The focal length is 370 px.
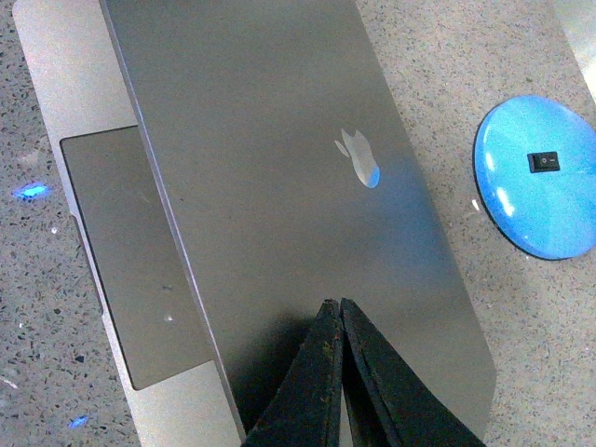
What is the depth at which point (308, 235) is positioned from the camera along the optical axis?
0.383ft

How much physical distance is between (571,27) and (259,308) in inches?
17.74

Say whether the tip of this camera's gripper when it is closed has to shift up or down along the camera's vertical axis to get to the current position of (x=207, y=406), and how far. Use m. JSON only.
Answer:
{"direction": "down", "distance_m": 0.069}

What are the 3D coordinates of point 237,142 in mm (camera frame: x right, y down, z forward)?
(-18, -24, 106)

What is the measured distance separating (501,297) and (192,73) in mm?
264

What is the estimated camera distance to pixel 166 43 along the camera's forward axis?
0.327ft

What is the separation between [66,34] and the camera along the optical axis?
205 millimetres

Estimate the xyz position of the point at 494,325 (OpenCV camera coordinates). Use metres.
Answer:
(0.141, 0.070, 0.264)

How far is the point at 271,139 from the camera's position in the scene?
11.7 cm

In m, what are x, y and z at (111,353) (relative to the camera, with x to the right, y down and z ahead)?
(-0.093, 0.063, 0.184)

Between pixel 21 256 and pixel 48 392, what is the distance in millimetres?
66

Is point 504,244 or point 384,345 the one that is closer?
point 384,345

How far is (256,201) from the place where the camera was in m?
0.105

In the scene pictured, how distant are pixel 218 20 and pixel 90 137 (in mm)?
119

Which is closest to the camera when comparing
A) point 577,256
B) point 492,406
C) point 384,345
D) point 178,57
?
point 384,345

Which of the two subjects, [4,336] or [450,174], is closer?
[4,336]

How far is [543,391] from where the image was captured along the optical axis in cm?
26.7

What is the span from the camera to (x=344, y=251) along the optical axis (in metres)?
0.128

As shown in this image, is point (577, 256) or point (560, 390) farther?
point (577, 256)

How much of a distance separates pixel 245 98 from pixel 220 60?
1.3cm

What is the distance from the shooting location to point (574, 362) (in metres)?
0.281

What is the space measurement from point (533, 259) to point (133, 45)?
30.8cm

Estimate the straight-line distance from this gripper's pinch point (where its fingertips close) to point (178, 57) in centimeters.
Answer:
8.0

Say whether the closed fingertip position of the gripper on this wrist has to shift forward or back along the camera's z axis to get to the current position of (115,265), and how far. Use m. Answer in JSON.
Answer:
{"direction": "forward", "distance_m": 0.088}

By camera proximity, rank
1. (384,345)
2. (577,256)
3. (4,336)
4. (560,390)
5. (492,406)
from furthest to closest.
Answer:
(577,256) > (560,390) > (492,406) > (4,336) > (384,345)

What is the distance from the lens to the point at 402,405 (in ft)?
0.208

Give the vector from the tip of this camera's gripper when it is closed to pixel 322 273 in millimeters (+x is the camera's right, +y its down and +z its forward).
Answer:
(0, -8, 16)
